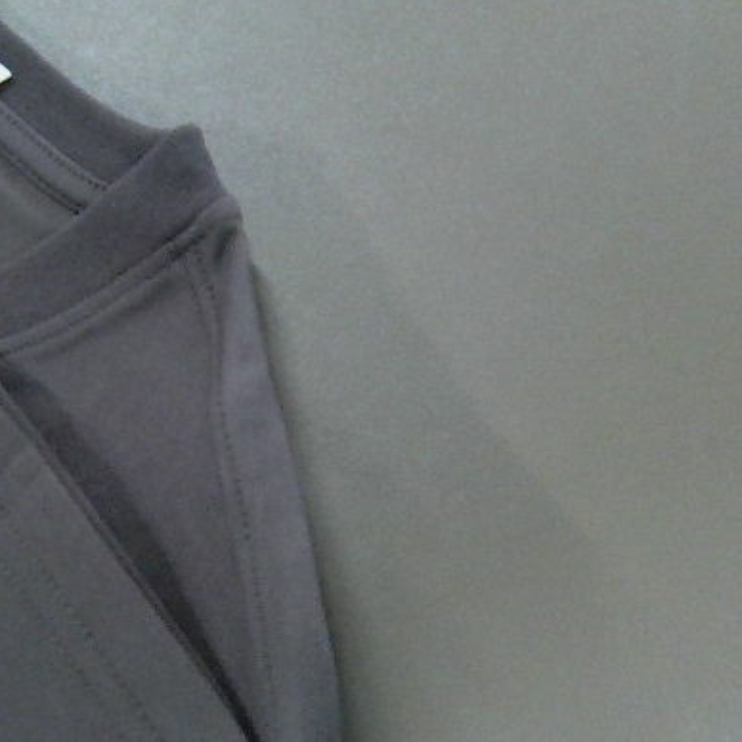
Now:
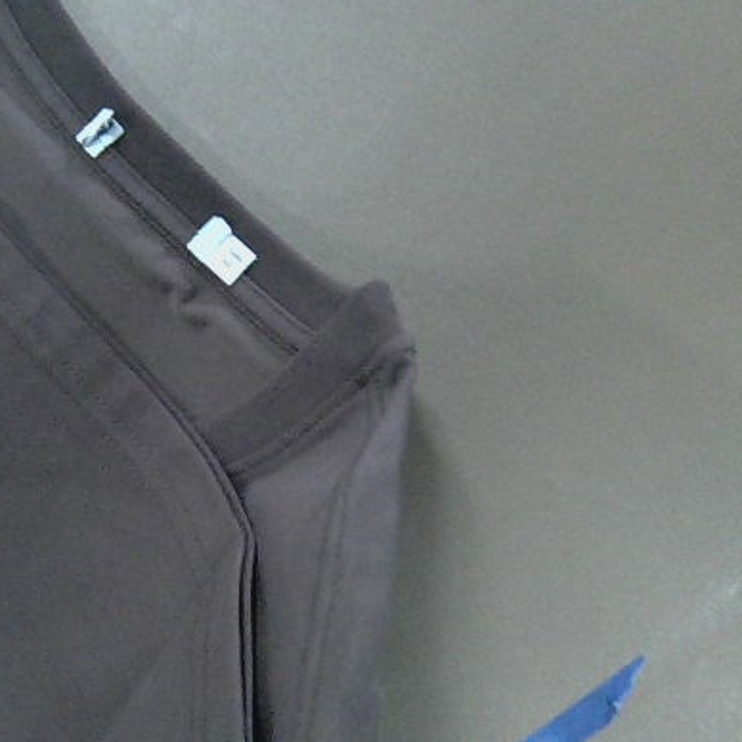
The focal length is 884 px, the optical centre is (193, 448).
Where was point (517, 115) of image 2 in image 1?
[585, 252]
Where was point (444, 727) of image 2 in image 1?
out of view
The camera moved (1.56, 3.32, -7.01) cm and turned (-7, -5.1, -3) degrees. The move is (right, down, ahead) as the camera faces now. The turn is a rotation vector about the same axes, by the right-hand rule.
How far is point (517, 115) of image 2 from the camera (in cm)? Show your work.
In image 1: (585, 252)
Lens distortion: small
Corrected for the turn = (585, 252) rotated by (7, 5.1, 3) degrees = (713, 148)
Parallax in x = 713 − 517 = 196 px
Pixels from centre = 713 − 193 = 520 px
Depth = (focal length × move right − pixels from centre × move ahead) ÷ parallax = (884 × 1.56 − 520 × (-7.01)) ÷ 196 = (1379.04 − (-3645.2)) ÷ 196 = 5024.24 ÷ 196 = 25.6 cm
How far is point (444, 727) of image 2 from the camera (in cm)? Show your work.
In image 1: out of view, so can't triangulate
Depth ≈ 26.2 cm
